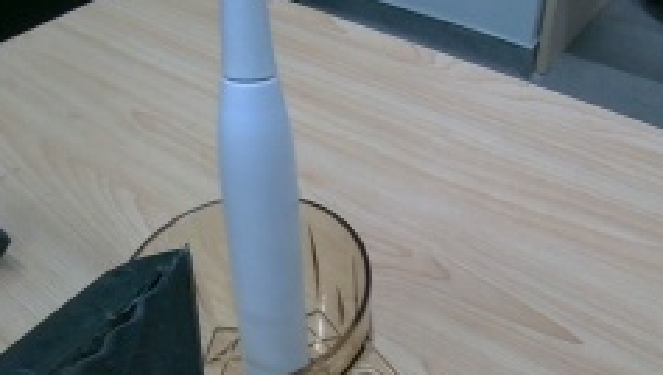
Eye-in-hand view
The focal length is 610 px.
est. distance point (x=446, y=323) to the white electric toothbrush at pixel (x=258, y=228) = 0.133 m
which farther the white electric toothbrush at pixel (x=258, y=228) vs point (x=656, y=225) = point (x=656, y=225)
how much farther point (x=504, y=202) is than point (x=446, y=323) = 0.056 m
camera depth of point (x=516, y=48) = 1.472 m
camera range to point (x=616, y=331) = 0.275 m
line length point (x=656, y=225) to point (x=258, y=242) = 0.241 m
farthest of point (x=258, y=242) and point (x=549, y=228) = point (x=549, y=228)
